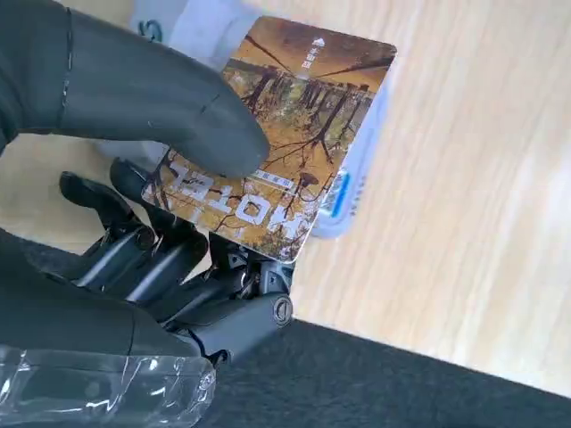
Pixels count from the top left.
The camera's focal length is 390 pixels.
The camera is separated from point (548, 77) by 0.27 m.
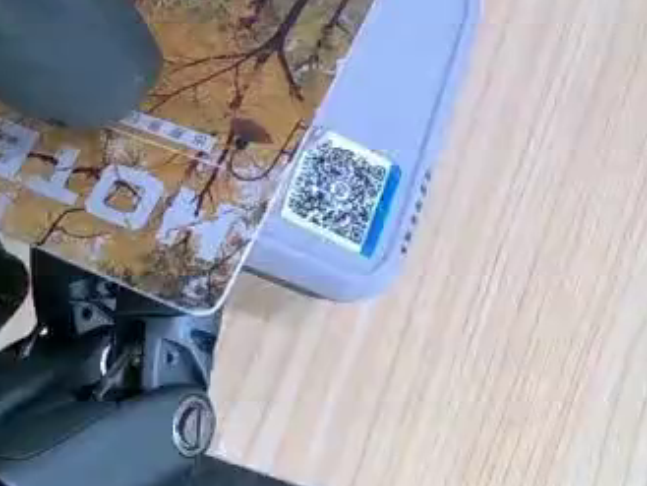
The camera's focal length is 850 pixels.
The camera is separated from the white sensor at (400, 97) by 0.20 m.
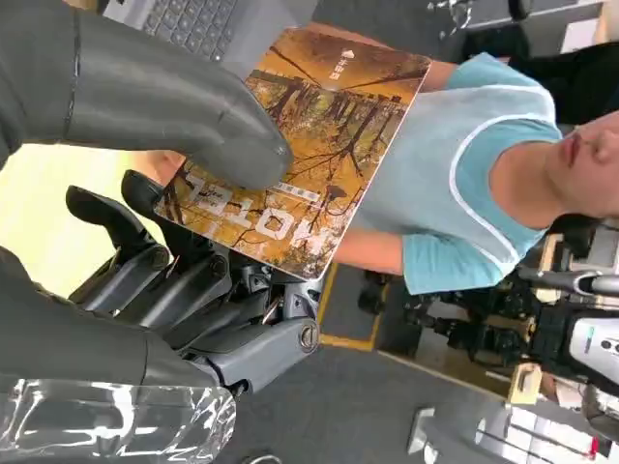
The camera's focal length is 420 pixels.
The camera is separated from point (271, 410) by 1.87 m.
